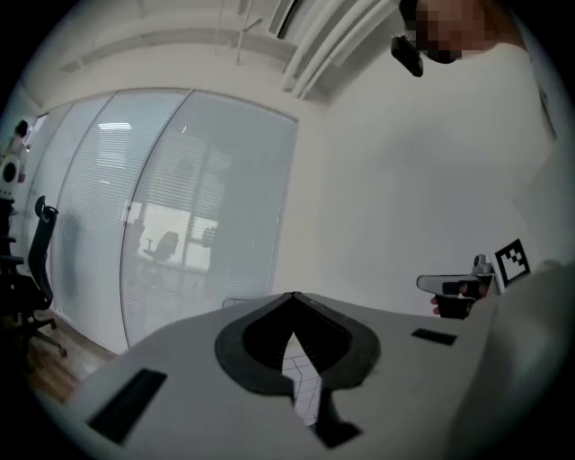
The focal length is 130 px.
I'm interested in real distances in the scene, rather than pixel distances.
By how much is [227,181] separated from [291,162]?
536 mm

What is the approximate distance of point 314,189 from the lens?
1.108m

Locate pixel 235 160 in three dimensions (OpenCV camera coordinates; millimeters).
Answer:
(-387, -496, 897)

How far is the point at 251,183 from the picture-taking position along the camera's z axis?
0.930 meters

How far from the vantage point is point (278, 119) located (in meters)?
1.058

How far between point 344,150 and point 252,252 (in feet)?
3.370

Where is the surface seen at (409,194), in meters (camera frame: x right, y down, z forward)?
(0.534, -0.149, 0.476)

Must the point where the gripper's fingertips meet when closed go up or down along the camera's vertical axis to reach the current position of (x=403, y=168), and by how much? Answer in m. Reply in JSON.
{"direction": "up", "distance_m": 0.342}

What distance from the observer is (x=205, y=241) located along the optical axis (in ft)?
2.592

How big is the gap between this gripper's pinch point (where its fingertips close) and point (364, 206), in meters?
0.741

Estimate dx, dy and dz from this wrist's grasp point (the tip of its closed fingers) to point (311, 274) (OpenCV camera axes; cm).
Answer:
(16.1, 29.5, 86.7)

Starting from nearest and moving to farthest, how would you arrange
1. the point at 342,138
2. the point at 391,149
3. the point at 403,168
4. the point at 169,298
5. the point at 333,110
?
the point at 403,168
the point at 391,149
the point at 169,298
the point at 342,138
the point at 333,110

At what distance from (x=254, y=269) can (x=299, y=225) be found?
463mm

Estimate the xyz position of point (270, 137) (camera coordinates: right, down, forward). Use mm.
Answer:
(-151, -771, 1017)

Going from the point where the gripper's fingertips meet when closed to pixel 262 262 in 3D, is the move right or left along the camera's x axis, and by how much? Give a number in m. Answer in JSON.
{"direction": "left", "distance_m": 0.189}

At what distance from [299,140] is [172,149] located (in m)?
1.042

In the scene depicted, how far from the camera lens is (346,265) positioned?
717 millimetres

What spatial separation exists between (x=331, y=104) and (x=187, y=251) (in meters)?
1.990

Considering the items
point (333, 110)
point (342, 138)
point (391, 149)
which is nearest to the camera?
point (391, 149)

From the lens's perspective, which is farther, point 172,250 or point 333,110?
point 333,110

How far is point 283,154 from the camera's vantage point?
1.047 m

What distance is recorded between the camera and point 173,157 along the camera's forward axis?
0.722 meters

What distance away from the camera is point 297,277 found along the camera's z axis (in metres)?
0.982

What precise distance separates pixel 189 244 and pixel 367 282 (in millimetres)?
1041

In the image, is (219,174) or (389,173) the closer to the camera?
(389,173)

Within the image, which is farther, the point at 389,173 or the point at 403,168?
the point at 389,173

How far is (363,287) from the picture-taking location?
0.591m
